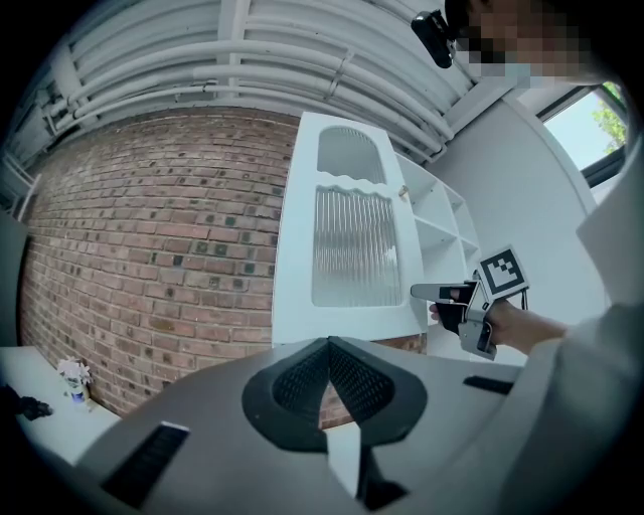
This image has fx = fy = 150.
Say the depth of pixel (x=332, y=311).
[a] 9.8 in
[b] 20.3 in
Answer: [a]
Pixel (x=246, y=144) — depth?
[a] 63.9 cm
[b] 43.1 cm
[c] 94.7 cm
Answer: [a]
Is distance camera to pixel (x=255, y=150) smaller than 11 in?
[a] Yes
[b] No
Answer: [b]
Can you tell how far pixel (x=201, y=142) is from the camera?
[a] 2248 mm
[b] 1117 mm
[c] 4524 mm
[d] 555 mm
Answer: [d]
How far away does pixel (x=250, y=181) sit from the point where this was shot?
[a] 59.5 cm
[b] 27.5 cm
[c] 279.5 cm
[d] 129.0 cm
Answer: [a]
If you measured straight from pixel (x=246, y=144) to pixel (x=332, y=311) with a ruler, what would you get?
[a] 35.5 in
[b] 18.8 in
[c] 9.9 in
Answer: [a]
